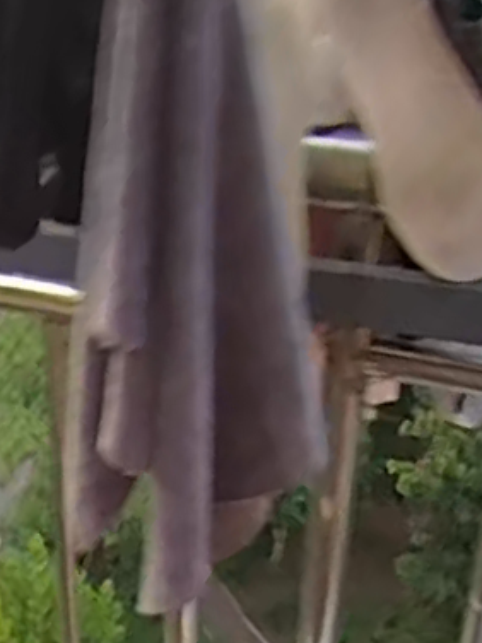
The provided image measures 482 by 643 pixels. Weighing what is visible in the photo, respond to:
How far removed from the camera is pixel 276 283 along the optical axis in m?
0.55

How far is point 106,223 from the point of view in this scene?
51.3cm

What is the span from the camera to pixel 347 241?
811 mm

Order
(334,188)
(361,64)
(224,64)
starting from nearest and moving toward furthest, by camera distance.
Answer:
(224,64), (361,64), (334,188)

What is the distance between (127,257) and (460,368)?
0.37m

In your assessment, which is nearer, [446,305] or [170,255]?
[170,255]

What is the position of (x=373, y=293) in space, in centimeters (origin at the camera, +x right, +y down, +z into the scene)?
(9.2, -1.9, 71.9)

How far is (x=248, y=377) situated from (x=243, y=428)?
0.03m

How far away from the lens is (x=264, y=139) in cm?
52.1

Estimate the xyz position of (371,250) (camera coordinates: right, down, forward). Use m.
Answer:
(0.100, -0.054, 0.797)

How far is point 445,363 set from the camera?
2.593 feet

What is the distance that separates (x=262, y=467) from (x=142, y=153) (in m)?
0.20

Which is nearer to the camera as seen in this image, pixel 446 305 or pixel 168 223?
pixel 168 223

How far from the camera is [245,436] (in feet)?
1.92

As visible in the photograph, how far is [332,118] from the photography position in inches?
28.62

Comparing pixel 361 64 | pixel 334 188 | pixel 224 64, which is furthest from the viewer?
pixel 334 188

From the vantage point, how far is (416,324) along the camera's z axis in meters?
0.71

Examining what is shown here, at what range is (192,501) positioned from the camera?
56.6 cm

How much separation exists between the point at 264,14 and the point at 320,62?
0.05 meters

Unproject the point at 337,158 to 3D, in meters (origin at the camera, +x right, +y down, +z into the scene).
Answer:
(0.069, -0.119, 0.752)

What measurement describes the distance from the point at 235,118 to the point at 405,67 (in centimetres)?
21.5

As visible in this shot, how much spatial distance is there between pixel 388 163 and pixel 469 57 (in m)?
0.08

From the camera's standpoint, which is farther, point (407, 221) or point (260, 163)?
point (407, 221)
